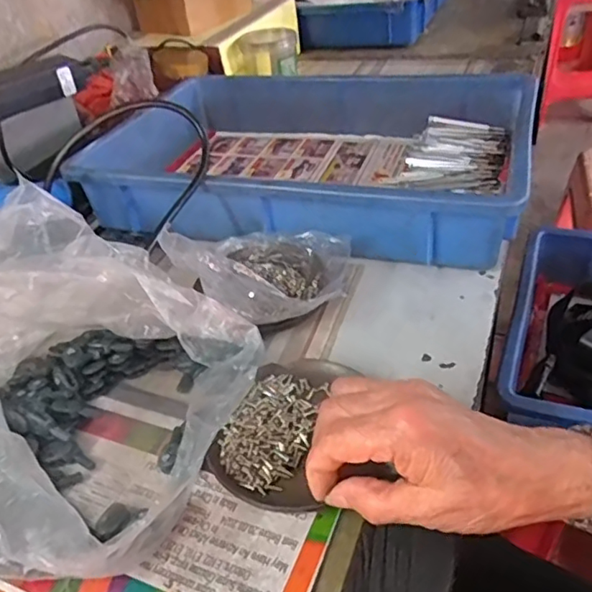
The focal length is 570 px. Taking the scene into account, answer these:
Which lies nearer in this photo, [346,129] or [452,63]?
[346,129]

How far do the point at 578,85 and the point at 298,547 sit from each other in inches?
99.48

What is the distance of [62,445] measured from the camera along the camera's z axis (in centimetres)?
36.9

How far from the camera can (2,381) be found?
41.1cm

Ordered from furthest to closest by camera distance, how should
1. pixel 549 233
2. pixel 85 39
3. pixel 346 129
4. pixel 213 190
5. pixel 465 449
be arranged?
pixel 85 39 → pixel 346 129 → pixel 549 233 → pixel 213 190 → pixel 465 449

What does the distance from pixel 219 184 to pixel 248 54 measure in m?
0.428

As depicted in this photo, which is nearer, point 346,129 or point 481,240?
point 481,240

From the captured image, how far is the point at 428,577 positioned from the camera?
0.920 feet

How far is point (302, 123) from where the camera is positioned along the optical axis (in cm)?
75.3

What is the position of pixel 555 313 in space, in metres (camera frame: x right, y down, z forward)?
(0.291, 0.020, 0.635)

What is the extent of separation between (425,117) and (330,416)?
49.6cm

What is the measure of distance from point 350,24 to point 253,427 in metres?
0.900

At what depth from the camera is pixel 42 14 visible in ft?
2.508

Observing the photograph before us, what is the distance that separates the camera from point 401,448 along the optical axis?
26.0cm

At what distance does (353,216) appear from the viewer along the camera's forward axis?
48.4cm

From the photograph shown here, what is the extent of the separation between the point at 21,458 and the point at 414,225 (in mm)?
327

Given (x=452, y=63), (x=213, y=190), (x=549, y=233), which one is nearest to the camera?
(x=213, y=190)

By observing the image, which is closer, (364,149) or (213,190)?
(213,190)

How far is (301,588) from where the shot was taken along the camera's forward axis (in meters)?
0.290

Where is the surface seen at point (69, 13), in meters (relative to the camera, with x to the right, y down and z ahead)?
(-0.323, -0.403, 0.808)

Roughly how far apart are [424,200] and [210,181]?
18.9 cm

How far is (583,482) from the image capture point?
26.3 cm

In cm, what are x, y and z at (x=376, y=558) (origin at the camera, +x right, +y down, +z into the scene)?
(4.1, 13.4, 28.9)
